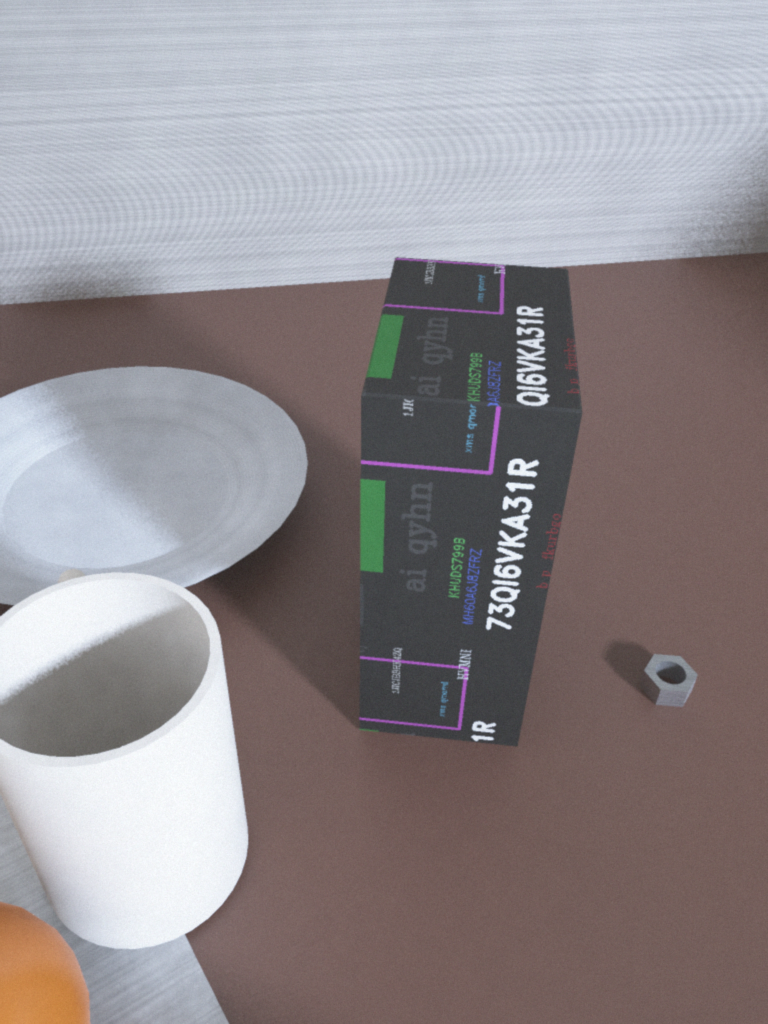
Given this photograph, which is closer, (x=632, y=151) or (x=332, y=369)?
(x=332, y=369)

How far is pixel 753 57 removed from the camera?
62.6 centimetres

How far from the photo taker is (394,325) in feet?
0.956

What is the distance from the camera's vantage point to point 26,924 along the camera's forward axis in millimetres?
246

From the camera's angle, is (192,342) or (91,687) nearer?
(91,687)

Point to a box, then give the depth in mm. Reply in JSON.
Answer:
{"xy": [462, 493], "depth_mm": 279}

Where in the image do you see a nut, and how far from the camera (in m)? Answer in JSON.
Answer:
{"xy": [672, 671], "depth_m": 0.385}

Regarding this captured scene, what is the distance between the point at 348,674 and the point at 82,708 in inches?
4.61

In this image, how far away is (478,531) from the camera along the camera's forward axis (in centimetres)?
28.9

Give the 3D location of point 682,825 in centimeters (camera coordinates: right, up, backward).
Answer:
(11.1, -11.7, -33.4)

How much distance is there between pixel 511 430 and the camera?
26.2cm

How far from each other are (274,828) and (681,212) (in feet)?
1.866

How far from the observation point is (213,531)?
444mm

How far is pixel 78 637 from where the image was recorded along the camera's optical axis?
0.290 metres

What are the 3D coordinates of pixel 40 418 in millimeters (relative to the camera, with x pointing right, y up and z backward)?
(-193, 53, -506)

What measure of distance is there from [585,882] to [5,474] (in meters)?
0.349

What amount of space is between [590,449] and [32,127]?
0.401 metres

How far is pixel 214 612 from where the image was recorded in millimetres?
412
